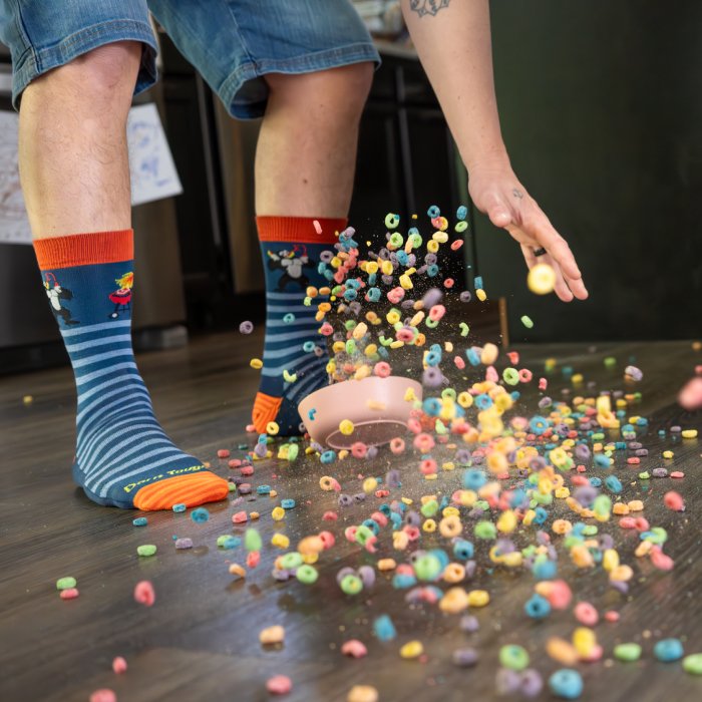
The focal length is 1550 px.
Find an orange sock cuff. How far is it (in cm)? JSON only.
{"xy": [84, 249], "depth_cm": 173.7}
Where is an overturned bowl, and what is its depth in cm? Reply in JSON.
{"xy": [359, 409], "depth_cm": 184.1}
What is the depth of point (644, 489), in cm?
159.9
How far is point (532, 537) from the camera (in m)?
1.45
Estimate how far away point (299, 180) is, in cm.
204.4
